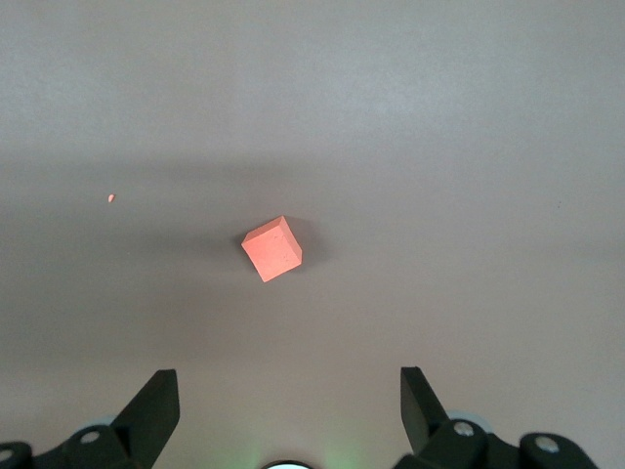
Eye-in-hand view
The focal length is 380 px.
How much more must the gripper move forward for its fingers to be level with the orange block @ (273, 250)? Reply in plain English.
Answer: Looks like 0.349m.
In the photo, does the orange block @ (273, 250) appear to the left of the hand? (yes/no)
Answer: yes
